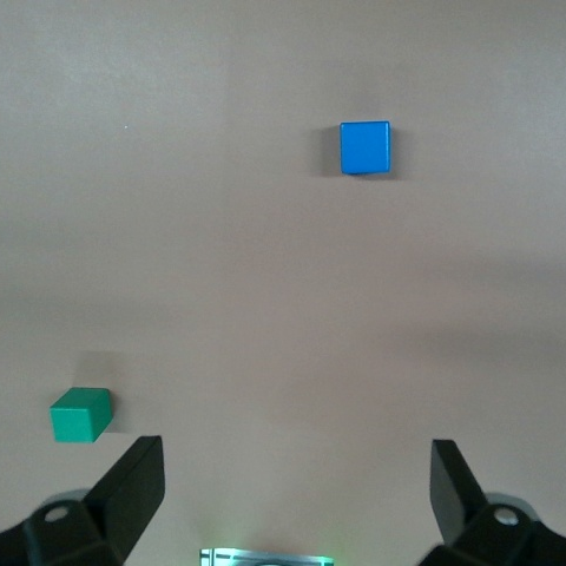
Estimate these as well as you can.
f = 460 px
Query: If you rotated the image a half turn, which side of the green cube @ (81, 415) would the blue block @ (364, 140) be on, left or right? Return JSON.
Result: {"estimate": "left"}
Query: Approaching the blue block @ (364, 140) to sweep it over to the green cube @ (81, 415): come at it from the right or left, in camera terms? Return JSON.
Result: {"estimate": "right"}
Query: Scanning the photo from top to bottom, which of the blue block @ (364, 140) or the green cube @ (81, 415) would you reach last? Return JSON.
Result: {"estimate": "the green cube"}
Query: Cropping in from just one edge, from which edge, bottom or top, would the green cube @ (81, 415) survive longer than the blue block @ (364, 140)? Return JSON.
Result: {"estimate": "top"}
